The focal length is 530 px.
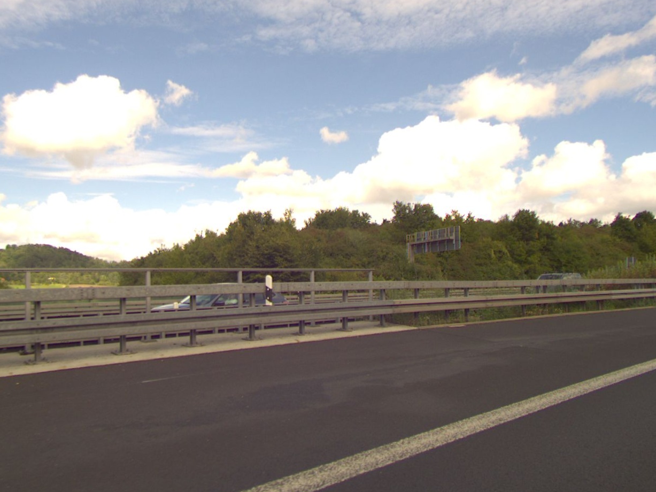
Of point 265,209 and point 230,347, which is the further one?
point 265,209

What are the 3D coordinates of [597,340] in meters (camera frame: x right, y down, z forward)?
(5.29, 1.82, 11.37)

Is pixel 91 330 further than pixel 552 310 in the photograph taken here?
No

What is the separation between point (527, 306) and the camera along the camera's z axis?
17.7 metres

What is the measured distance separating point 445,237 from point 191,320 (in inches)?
2210

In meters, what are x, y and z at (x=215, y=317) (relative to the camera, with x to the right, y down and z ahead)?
(-1.95, 1.20, 9.01)

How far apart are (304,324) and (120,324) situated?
17.4ft

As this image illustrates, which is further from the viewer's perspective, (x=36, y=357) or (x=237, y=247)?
(x=237, y=247)

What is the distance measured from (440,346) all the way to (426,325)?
3.20 meters

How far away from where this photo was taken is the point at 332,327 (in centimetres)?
1210

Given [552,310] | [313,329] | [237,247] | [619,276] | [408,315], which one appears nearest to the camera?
[313,329]

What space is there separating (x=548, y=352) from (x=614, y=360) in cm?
98

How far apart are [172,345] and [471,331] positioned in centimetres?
676

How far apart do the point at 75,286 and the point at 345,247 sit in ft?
206

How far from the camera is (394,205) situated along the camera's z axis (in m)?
81.2

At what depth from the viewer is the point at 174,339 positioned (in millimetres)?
9515

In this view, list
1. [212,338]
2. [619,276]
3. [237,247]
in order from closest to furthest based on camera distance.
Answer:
[212,338] < [619,276] < [237,247]

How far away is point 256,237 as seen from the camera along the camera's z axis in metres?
34.5

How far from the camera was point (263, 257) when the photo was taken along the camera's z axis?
32.8 metres

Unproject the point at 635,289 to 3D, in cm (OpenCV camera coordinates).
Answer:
(1155, 163, 2197)

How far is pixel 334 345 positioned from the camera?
964 centimetres

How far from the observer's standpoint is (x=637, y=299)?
23193 millimetres

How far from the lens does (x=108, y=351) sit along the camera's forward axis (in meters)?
8.10
